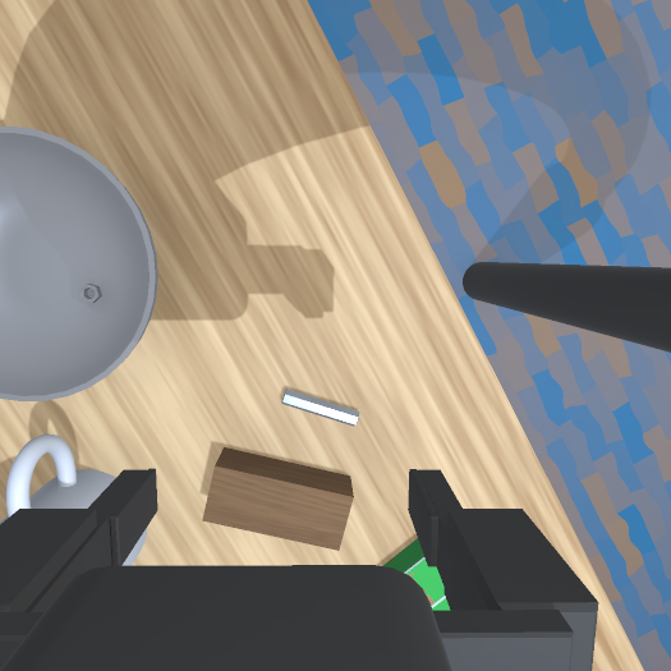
Prompt: how far away is pixel 58,145 from the block at 279,499
Response: ~8.5 inches.

Prompt: How far is pixel 464,109 away from the bowl at 46,262?
Response: ~42.5 inches.

Prompt: Distance between the nut at 86,295 and pixel 313,375 please
Response: ~5.5 inches.

Prompt: What distance separates the nut at 86,295 from the camera?
Response: ~11.6 inches.

